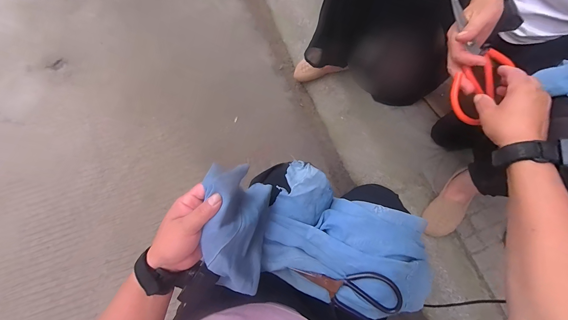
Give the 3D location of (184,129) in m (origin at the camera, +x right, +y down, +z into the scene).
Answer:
(-0.376, -0.114, 1.011)

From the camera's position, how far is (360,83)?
0.92 metres

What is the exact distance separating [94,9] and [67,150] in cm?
68.2

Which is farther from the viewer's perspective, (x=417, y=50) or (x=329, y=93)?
(x=329, y=93)

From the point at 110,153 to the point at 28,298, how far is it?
0.53 meters

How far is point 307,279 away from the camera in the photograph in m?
0.47

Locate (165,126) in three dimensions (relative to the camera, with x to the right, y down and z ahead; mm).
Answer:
(-453, -128, 1021)

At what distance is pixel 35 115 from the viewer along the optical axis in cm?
108.0

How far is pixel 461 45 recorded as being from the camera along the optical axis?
1.338ft

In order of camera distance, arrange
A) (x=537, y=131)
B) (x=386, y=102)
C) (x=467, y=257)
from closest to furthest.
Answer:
(x=537, y=131), (x=467, y=257), (x=386, y=102)

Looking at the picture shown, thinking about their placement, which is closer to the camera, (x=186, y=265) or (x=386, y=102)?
(x=186, y=265)

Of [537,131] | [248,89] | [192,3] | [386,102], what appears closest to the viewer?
[537,131]

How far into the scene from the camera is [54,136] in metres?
1.03

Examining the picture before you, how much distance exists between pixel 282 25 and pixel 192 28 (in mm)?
394

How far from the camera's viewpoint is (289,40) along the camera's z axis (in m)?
1.08

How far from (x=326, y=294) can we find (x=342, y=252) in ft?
0.27

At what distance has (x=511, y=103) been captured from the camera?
1.125ft

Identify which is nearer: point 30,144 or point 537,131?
point 537,131

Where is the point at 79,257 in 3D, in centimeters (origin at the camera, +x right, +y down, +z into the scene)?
(-69.4, 33.0, 89.8)

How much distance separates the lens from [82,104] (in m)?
1.05

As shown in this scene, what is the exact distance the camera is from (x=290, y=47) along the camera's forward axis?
107.3 centimetres

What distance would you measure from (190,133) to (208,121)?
0.08 meters

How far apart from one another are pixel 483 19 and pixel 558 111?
22.8 cm
